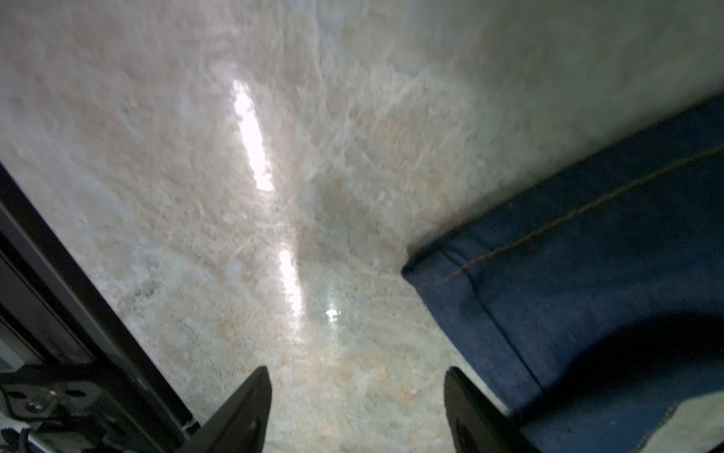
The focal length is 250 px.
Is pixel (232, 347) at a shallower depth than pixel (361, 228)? no
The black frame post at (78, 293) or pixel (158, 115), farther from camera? the black frame post at (78, 293)
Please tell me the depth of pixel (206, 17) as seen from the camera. 66mm
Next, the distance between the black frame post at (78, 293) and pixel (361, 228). 135mm
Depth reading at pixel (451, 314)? 108mm
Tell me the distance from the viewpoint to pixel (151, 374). 145mm
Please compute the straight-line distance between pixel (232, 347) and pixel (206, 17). 126mm
